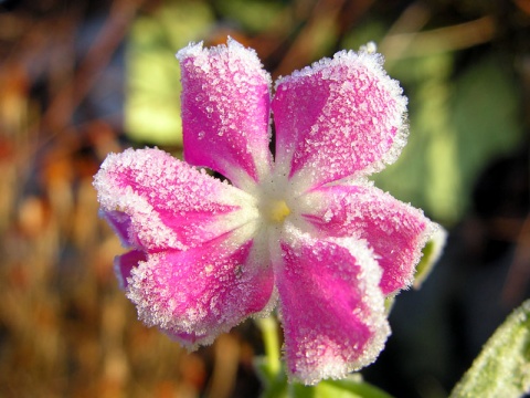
(1) Give me the range from the camera to the point at (151,292).
Options: 4.4 centimetres | 14.7 centimetres | 2.4 centimetres | 8.1 centimetres
Solution: 8.1 centimetres
(2) From where this photo was taken, how far away is the green leaf @ (430,257)?
Options: 13.3 centimetres | 9.2 centimetres
Solution: 9.2 centimetres
(3) For this image, determine the depth of the frosted petal @ (167,201).
Options: 5.6 centimetres | 3.8 centimetres | 8.3 centimetres
Solution: 8.3 centimetres
(4) Determine the distance from the green leaf @ (430,257) to the frosted petal @ (167,201).
Options: 4.6 centimetres | 2.5 centimetres
Solution: 2.5 centimetres
(5) Find the distance between the green stem @ (271,343) and the point at (151,292).
Solution: 2.7 centimetres
(6) Is the green stem less than 6 centimetres from the camera?
Options: Yes | No
Solution: No
(7) From this vantage point, how far off is the point at (281,279)?
Options: 4.9 centimetres | 8.3 centimetres
Solution: 8.3 centimetres
(8) Tell me if the point at (405,222) is nearer to the camera than 20 centimetres.
Options: Yes | No
Solution: Yes
